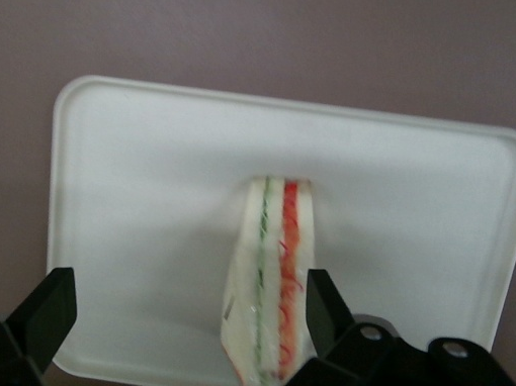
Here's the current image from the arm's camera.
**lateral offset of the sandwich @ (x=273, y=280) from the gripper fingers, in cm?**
The sideways correction needed to align the end effector with the sandwich @ (x=273, y=280) is 4.7 cm right.

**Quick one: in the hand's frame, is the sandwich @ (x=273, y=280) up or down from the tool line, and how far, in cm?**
In gripper coordinates, the vertical correction needed to align with the sandwich @ (x=273, y=280) is 5.5 cm down.

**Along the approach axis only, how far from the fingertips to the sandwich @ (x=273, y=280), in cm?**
To be level with the sandwich @ (x=273, y=280), the gripper must still advance 9.8 cm.

